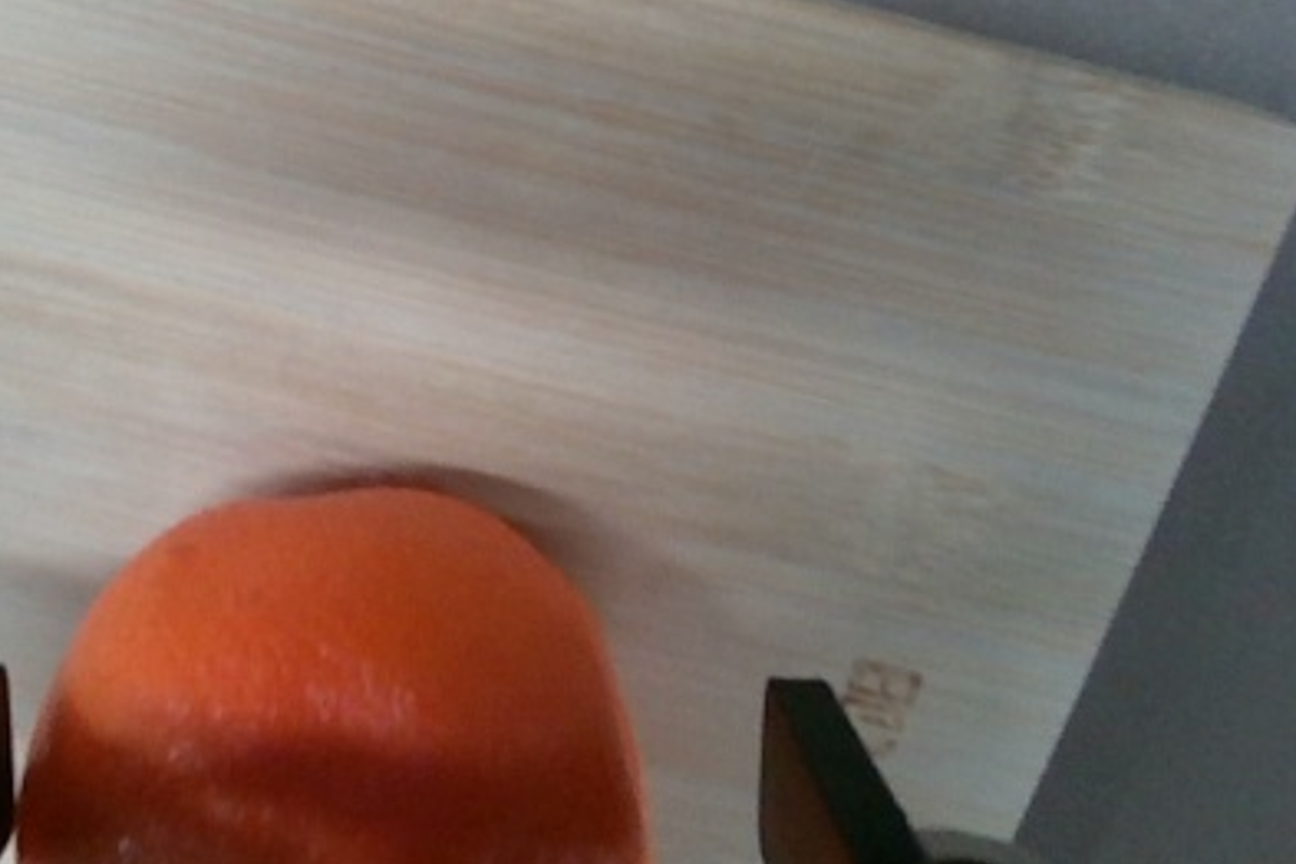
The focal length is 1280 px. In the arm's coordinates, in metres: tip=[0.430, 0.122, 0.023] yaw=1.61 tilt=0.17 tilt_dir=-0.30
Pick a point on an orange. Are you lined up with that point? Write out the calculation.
Orange: at (328, 684)
Going straight down, the gripper lands at: (388, 747)
Error right in the picture: about -0.003 m
Error up in the picture: about 0.025 m
Picture right, in the arm's axes = (cos(yaw), sin(yaw)) = (cos(1.61), sin(1.61)) = (-0.039, 0.999)
Picture up, in the arm's axes = (-sin(yaw), cos(yaw)) = (-0.999, -0.039)
Move = error right * picture right + error up * picture up = -0.003 * (-0.039, 0.999) + 0.025 * (-0.999, -0.039) = (-0.025, -0.004) m
Goal = tip + move = (0.430, 0.122) + (-0.025, -0.004) = (0.405, 0.118) m
Distance to move = sqrt((-0.025)^2 + (-0.004)^2) = 0.025 m
Lined up (within 0.02 m)? 0.025 >= 0.02, so no
